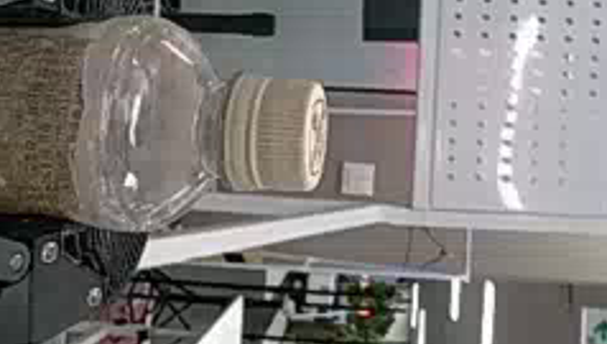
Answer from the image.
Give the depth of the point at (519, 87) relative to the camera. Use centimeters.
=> The camera is 47.7 cm from the point at (519, 87).
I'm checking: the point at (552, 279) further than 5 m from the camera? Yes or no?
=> no
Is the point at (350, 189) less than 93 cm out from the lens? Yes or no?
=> no
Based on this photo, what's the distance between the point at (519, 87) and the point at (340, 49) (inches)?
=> Estimated: 67.6 in.
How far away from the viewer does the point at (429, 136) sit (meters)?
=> Its depth is about 0.489 m.
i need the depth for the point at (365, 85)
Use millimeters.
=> 2142 mm.
